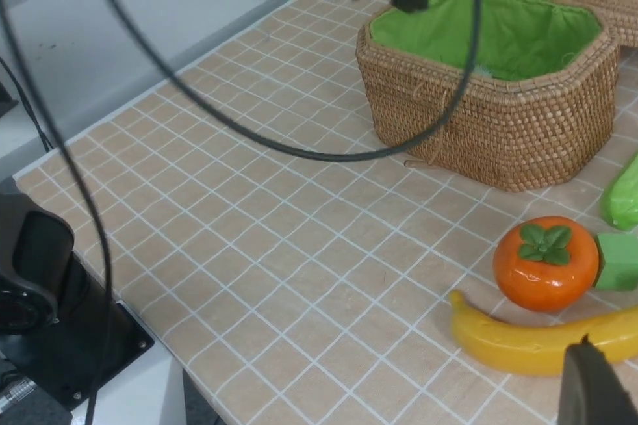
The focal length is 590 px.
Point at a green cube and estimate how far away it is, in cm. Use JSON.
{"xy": [621, 255], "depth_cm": 49.4}
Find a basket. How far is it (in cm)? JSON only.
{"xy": [529, 128], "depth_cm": 54.9}
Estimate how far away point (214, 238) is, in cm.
67.2
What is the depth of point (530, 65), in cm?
68.2
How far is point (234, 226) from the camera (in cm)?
67.9
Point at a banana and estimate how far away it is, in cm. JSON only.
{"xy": [520, 349], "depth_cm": 46.1}
